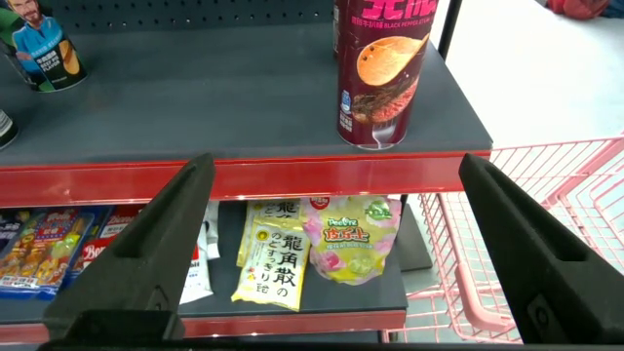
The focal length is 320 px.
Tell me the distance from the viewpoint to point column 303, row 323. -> 0.616 meters
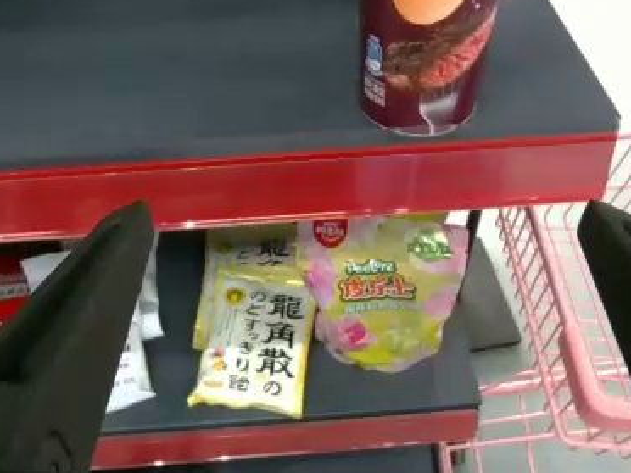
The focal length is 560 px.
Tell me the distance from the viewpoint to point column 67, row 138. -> 0.310 meters
